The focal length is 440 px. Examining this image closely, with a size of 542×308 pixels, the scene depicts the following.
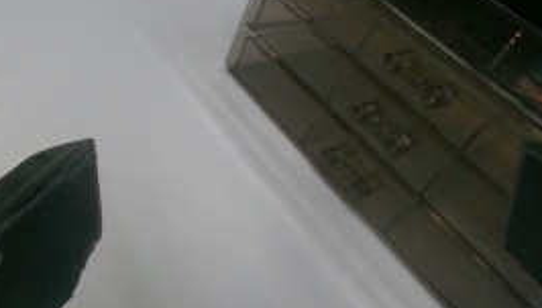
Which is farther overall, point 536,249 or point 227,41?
point 227,41

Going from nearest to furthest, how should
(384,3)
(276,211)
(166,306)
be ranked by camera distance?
(166,306), (384,3), (276,211)

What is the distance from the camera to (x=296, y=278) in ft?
0.700

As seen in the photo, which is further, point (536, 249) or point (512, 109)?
point (512, 109)

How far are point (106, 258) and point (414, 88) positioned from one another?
0.159 meters

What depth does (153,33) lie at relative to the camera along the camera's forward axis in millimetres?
307

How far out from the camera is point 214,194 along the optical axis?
9.03 inches

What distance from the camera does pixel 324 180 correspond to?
267mm

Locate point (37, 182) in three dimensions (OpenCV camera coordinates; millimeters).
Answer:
(-35, 4, 65)

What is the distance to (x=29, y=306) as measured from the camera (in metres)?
0.064

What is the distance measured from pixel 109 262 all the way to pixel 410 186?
0.148 metres

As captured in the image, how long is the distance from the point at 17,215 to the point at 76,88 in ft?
0.669

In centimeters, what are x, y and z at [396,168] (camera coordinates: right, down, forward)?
(6.5, 0.7, 23.2)

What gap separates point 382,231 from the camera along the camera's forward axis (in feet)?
0.813

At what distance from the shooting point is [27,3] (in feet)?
0.916

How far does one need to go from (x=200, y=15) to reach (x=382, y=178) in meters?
0.200

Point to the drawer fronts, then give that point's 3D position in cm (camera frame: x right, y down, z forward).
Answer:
[396,125], at (6.3, -1.5, 22.6)

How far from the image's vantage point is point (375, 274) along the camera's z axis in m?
0.232
